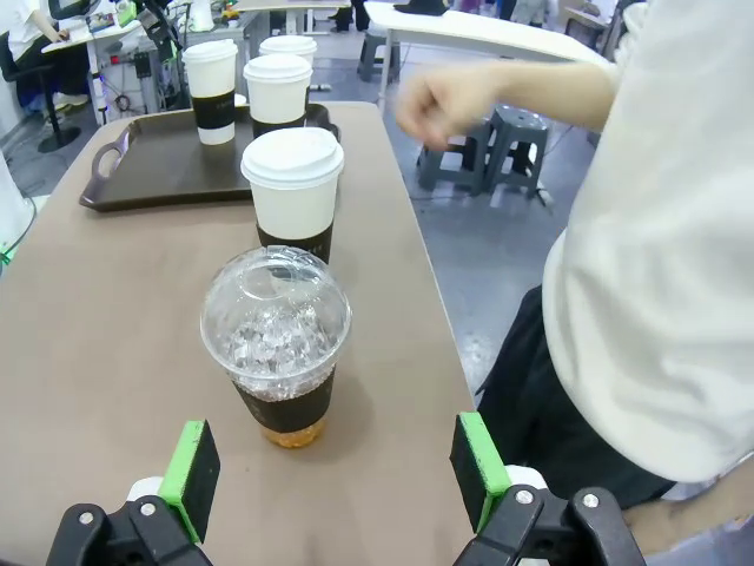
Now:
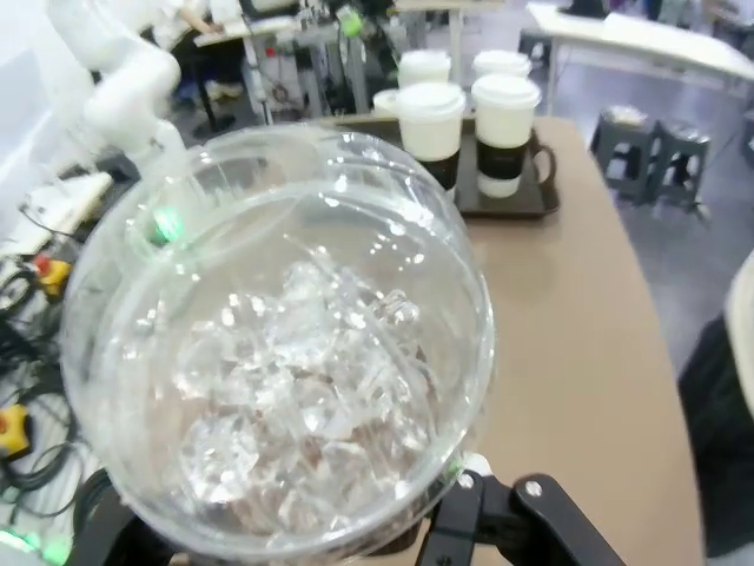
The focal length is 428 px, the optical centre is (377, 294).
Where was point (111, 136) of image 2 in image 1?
out of view
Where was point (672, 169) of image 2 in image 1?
[511, 158]
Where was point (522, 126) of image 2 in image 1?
[294, 101]
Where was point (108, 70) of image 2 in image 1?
out of view
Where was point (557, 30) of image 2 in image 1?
[390, 24]
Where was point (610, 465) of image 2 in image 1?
[380, 433]
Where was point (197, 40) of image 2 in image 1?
[43, 47]
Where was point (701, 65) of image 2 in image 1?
[539, 54]
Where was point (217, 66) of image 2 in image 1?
[63, 75]
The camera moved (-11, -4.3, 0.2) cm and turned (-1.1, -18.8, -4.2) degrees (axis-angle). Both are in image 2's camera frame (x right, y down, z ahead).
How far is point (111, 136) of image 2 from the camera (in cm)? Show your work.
In image 1: out of view, so can't triangulate
Depth by eye ≈ 60.6 cm
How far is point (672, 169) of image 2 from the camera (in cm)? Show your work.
In image 1: (511, 158)
Lens distortion: too large to triangulate
Depth by eye ≈ 190.1 cm
